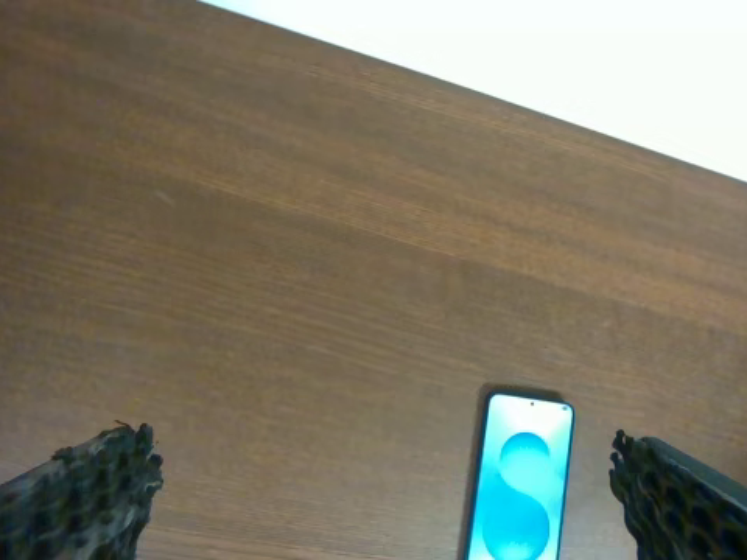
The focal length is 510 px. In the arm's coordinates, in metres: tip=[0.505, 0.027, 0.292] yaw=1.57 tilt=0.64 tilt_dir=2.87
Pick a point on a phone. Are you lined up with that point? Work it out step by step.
Phone: at (528, 425)
Going straight down, the gripper lands at: (318, 384)
Gap right in the picture: about 0.169 m
Gap up in the picture: about -0.033 m
Picture right, in the arm's axes = (cos(yaw), sin(yaw)) = (cos(1.57), sin(1.57)) = (0.001, 1.000)
Picture up, in the arm's axes = (-sin(yaw), cos(yaw)) = (-1.000, 0.001)
Move = gap right * picture right + gap up * picture up = 0.169 * (0.001, 1.000) + (-0.033) * (-1.000, 0.001) = (0.033, 0.169) m
Target = tip + move = (0.505, 0.027) + (0.033, 0.169) = (0.538, 0.196) m
Length of the move = sqrt(0.033^2 + 0.169^2) = 0.172 m
Lined up (within 0.02 m)? 0.172 >= 0.02, so no
